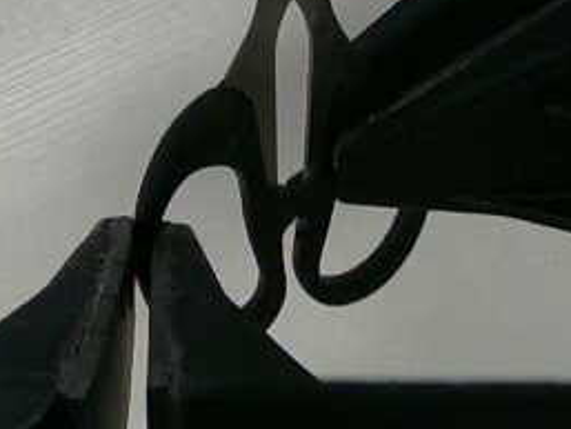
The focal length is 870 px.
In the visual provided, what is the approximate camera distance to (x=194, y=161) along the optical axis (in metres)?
0.14

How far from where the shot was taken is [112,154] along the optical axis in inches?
15.47

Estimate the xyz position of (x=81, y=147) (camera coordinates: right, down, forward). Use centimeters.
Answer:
(-9.4, -3.0, 39.0)

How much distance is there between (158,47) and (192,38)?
0.02 metres

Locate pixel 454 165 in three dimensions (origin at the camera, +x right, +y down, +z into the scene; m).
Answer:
(0.026, -0.008, 0.141)

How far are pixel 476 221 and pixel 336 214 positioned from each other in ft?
0.23

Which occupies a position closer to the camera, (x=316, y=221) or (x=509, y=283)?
(x=316, y=221)

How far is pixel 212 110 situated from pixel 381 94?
33 millimetres

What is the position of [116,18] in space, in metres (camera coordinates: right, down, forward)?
(-0.077, -0.089, 0.384)

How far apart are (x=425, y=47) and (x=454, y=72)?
14 mm

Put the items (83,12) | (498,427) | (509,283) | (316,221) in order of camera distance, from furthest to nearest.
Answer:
(509,283), (83,12), (316,221), (498,427)

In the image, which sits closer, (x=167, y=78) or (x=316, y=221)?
(x=316, y=221)

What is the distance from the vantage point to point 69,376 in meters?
0.08

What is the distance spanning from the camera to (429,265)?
429mm

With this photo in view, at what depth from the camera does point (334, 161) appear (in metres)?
0.14

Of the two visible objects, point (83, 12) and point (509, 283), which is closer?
point (83, 12)

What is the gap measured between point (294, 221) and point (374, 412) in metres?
0.11

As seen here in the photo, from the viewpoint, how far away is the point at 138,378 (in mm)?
81

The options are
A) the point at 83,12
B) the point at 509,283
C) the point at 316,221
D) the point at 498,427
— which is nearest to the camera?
the point at 498,427

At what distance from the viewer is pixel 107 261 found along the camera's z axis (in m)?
0.12

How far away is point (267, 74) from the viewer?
5.14 inches

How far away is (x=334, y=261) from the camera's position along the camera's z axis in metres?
0.42

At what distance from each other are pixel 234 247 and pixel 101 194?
67mm
